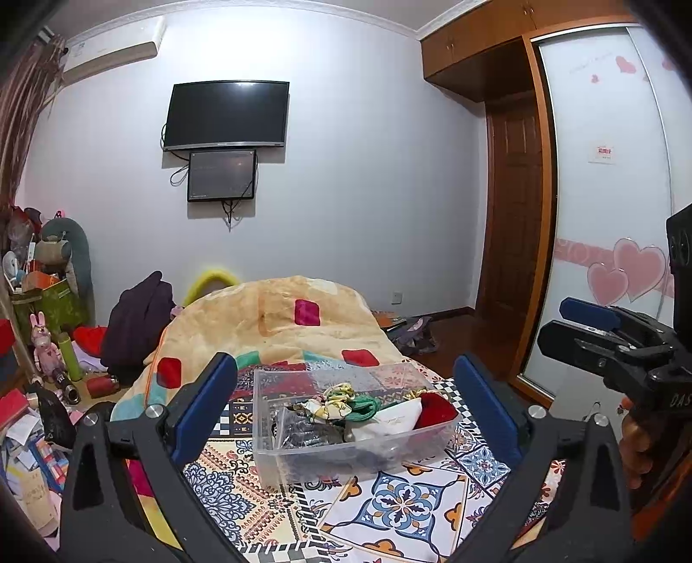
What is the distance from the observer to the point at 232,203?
140.7 centimetres

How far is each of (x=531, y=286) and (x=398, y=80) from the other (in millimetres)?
1862

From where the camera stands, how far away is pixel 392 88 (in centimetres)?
156.8

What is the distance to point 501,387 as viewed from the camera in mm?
83

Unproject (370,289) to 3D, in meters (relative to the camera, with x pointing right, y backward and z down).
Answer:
(0.169, -1.911, 0.068)

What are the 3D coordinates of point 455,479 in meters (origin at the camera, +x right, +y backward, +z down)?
(0.141, -0.252, 0.259)

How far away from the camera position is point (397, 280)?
1.985m

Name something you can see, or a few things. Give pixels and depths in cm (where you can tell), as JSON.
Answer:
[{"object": "white pouch", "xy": [395, 422], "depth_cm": 29.7}, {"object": "folded beige blanket", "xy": [281, 320], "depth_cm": 79.0}, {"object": "red pouch", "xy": [434, 409], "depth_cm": 31.5}, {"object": "yellow-white scrunchie", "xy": [335, 405], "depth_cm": 27.6}, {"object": "clear plastic bin", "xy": [275, 454]}, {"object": "wardrobe", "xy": [605, 173]}]

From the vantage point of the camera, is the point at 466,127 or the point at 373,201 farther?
the point at 466,127

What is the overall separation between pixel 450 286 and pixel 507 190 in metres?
0.991

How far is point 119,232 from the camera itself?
115.1cm

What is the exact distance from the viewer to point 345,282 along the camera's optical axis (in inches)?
71.68

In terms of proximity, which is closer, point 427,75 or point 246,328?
point 246,328

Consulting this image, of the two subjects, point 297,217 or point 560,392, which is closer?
point 560,392

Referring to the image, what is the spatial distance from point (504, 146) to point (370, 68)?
128.4 centimetres

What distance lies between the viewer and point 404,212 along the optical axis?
1859 mm

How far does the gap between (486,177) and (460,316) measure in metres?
1.322

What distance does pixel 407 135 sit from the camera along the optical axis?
1708 millimetres
